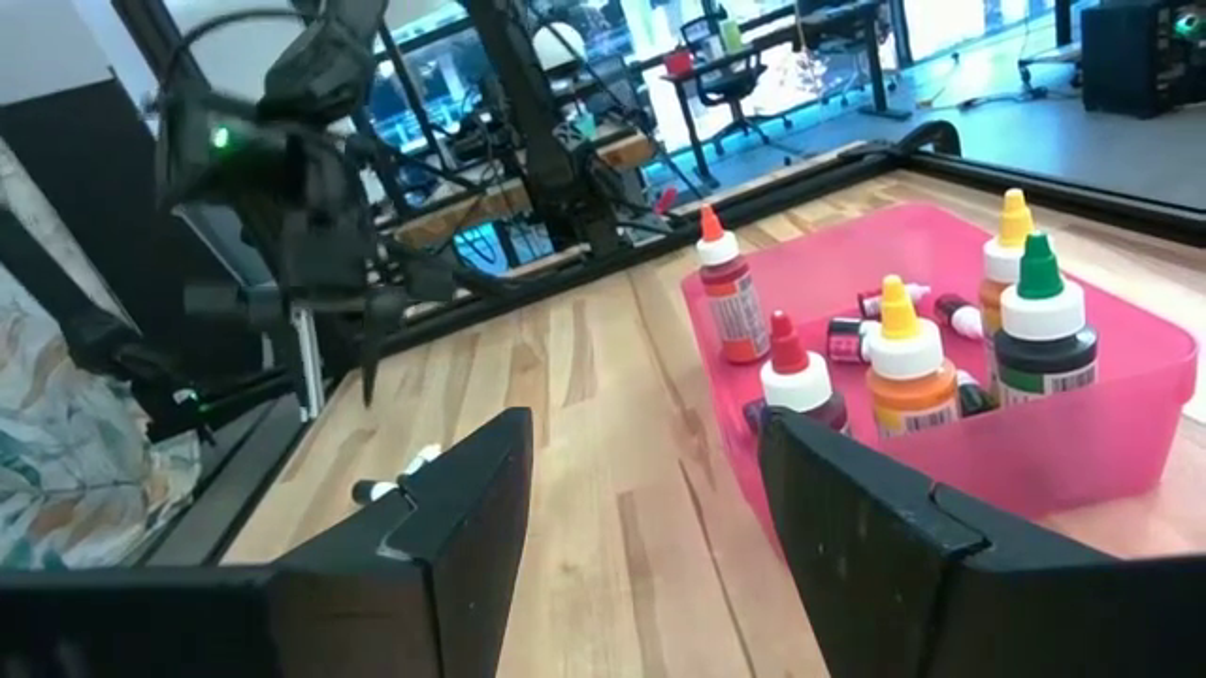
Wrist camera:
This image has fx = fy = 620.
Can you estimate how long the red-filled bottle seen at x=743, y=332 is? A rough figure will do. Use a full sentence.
Tip to tip, the red-filled bottle seen at x=743, y=332 measures about 5 inches.

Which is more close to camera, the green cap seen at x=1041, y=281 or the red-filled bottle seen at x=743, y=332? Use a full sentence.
For the green cap seen at x=1041, y=281 versus the red-filled bottle seen at x=743, y=332, closer to the camera is the green cap.

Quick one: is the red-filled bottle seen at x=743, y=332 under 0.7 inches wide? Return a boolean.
False

